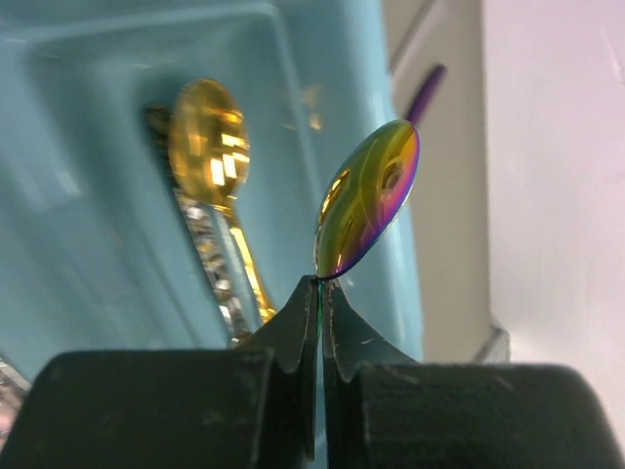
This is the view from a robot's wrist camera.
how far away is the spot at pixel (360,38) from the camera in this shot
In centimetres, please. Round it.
16 cm
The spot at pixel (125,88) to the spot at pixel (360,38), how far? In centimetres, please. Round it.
11 cm
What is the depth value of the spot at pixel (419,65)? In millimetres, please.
338 mm
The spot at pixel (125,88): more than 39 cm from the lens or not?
Nope
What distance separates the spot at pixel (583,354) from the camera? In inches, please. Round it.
22 in
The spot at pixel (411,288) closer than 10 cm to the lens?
Nope
